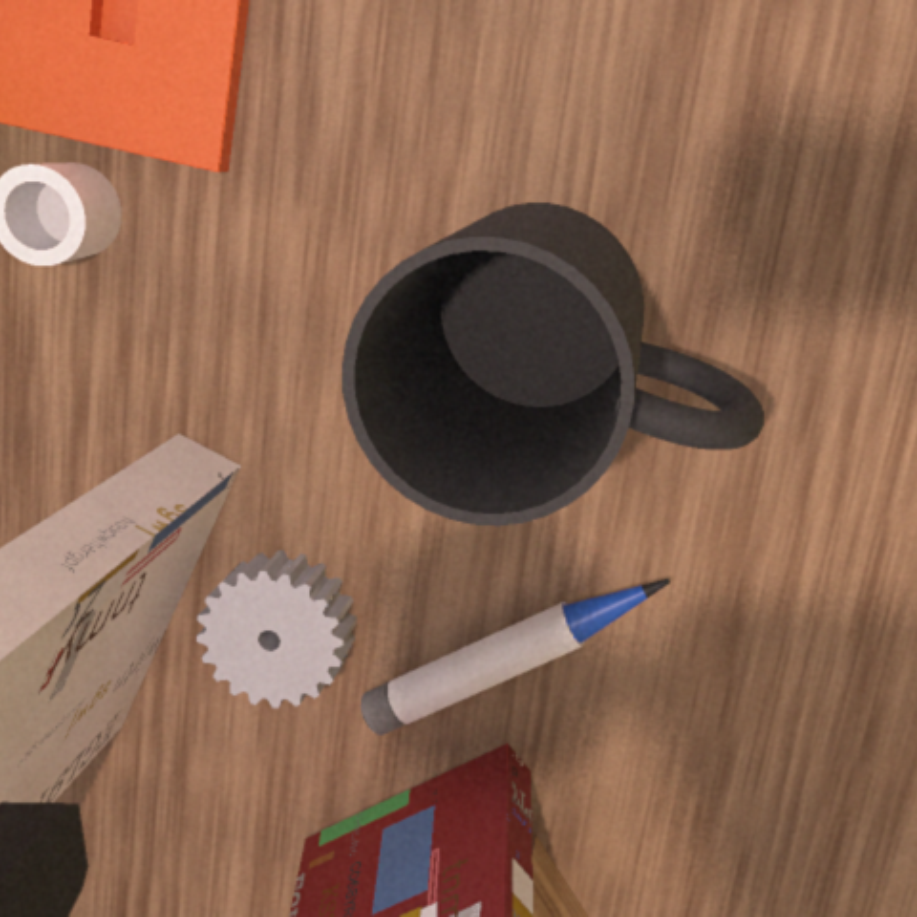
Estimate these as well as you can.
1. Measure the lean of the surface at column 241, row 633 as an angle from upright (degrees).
90
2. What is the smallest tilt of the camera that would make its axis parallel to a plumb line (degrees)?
19
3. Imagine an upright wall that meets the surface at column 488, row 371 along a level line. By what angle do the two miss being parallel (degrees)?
90
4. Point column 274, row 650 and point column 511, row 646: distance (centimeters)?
8.1
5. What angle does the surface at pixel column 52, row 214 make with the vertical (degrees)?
90
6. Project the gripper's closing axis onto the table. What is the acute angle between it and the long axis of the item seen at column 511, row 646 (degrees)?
28
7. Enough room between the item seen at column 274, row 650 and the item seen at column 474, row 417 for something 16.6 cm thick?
No.
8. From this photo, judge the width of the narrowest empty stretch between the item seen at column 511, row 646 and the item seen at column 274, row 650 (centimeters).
1.2
